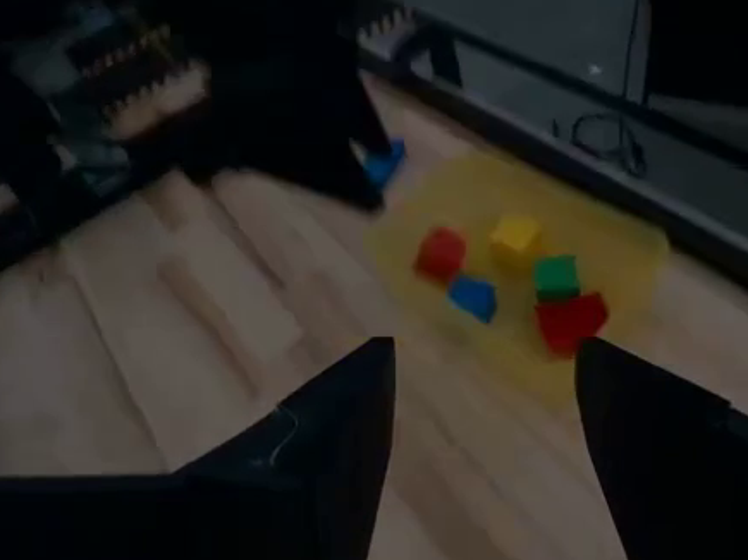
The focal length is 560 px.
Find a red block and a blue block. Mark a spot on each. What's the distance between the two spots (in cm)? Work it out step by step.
Red block: pixel (571, 318), depth ≈ 38.6 cm
Blue block: pixel (472, 292), depth ≈ 40.8 cm
Offset across the image ≈ 6.9 cm
Depth offset = 40.8 - 38.6 = 2.2 cm
Distance = √(offset across the image² + depth offset²) = √(6.9² + 2.2²) = 7.2 cm
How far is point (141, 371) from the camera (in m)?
0.46
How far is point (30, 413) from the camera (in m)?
0.45
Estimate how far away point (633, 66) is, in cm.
183.8
